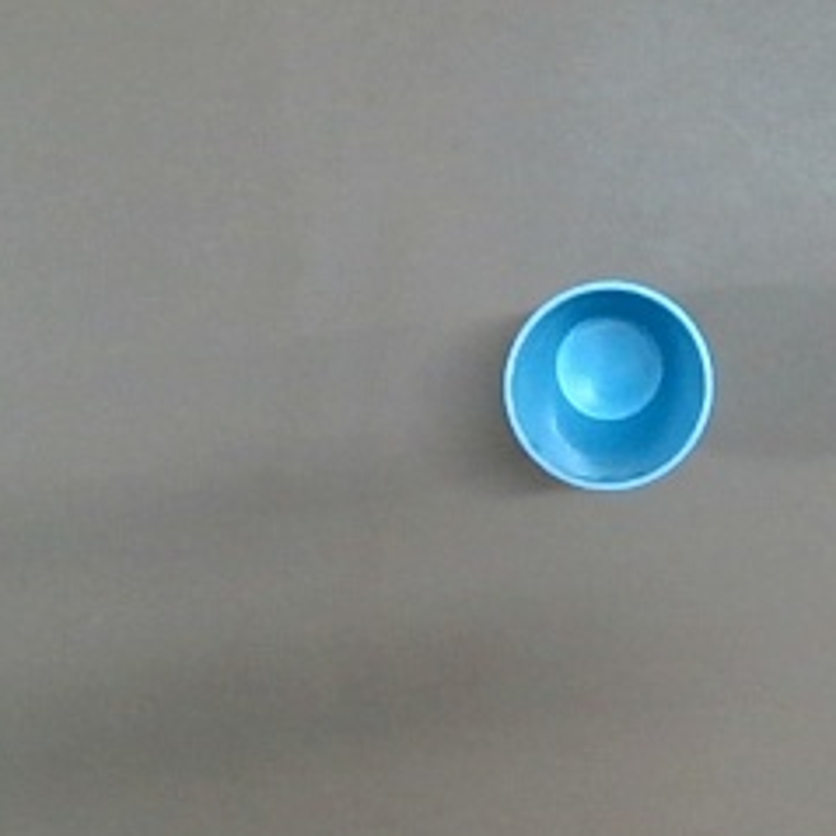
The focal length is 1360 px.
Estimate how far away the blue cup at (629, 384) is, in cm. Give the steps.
Physical size ≈ 8.8 cm
Endpoints: (505, 384), (711, 384)
Size in pixels = 711 - 505 = 206 px
Depth = focal length * physical size / size in pixels = 1360 * 8.8 / 206 = 58.1 cm
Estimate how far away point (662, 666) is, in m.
0.63
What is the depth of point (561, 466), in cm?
57.1
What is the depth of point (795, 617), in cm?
62.4
